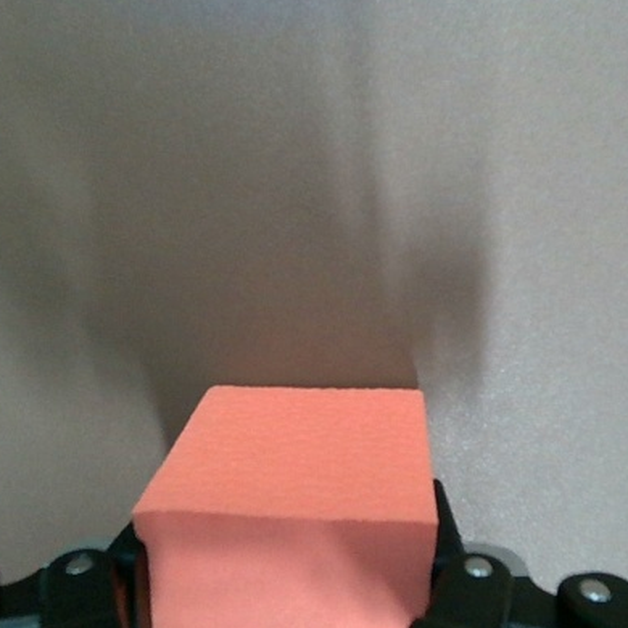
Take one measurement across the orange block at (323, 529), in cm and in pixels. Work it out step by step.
Physical span ≈ 5.8 cm
Edge pixels: (137, 529), (435, 529)
Span in the image = 435 − 137 = 298 px
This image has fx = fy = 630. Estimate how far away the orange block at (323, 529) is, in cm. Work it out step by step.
Depth = focal length × physical span / span in the image = 630 × 5.8 / 298 = 12.3 cm
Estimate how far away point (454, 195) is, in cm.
16.1
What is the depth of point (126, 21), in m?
0.154
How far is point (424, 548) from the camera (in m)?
0.118
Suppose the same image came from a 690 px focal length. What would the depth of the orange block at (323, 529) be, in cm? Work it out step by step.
Depth = focal length × physical span / span in the image = 690 × 5.8 / 298 = 13.4 cm
